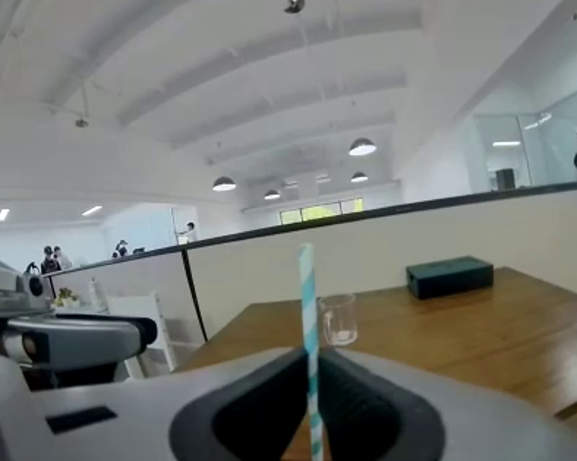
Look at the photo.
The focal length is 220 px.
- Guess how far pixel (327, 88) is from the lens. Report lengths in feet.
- around 12.4 feet
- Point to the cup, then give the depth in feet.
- (339, 319), 1.4 feet
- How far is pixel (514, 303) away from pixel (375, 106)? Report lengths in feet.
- around 16.6 feet
